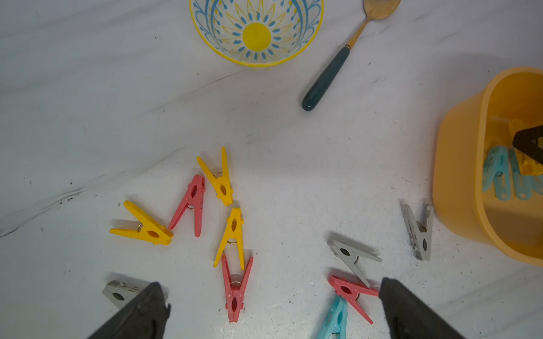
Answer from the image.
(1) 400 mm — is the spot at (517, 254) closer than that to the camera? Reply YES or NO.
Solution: YES
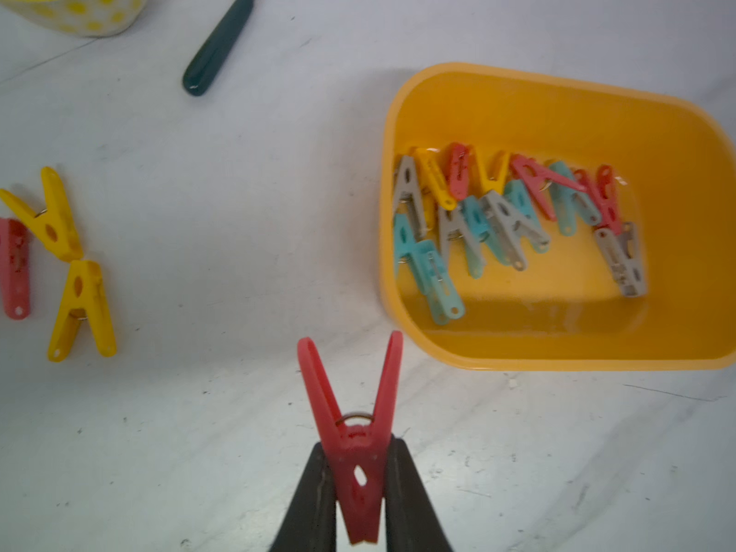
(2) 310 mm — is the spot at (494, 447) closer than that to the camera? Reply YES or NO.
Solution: YES
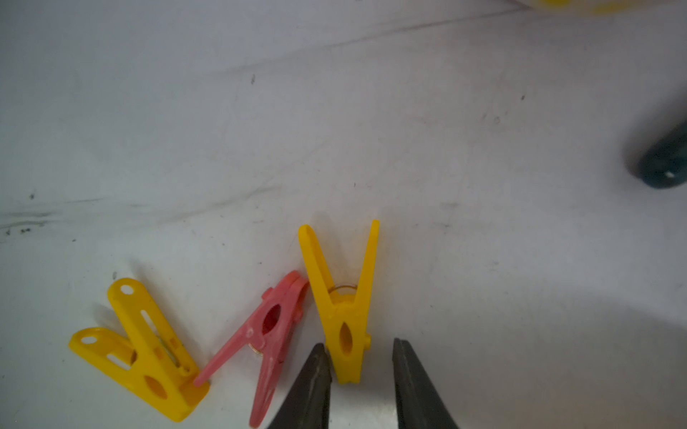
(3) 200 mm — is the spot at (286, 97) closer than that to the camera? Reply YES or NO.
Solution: YES
